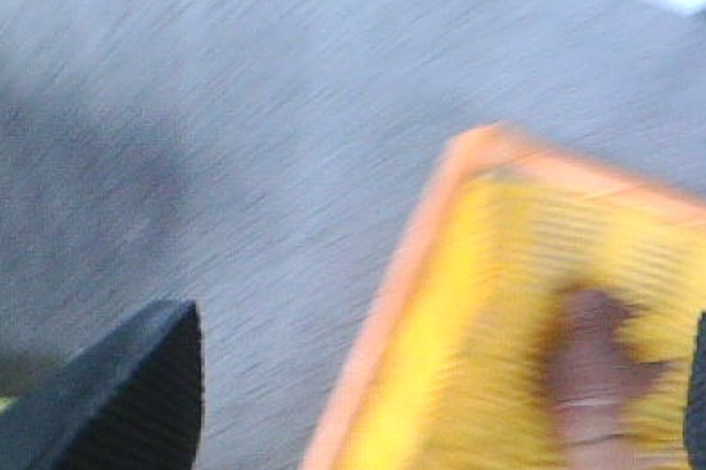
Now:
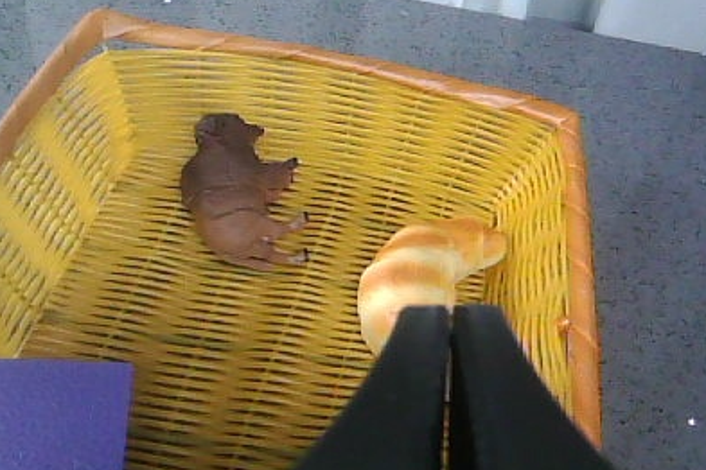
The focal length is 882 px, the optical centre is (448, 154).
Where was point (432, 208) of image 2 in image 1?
out of view
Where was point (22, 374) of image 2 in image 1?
out of view
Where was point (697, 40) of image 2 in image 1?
out of view
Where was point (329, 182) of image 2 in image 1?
hidden
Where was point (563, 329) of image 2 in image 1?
out of view
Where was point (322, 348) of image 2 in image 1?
out of view
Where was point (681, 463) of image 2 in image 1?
out of view
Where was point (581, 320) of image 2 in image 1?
out of view
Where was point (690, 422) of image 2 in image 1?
out of view
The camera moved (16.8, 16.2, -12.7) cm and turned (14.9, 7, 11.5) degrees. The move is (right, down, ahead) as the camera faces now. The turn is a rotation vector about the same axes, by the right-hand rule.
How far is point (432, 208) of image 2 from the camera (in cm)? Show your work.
Same point in image 1: out of view, so can't triangulate
Depth ~ 52.3 cm
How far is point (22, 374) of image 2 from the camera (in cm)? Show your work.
Same point in image 1: out of view, so can't triangulate
Depth ~ 33.4 cm
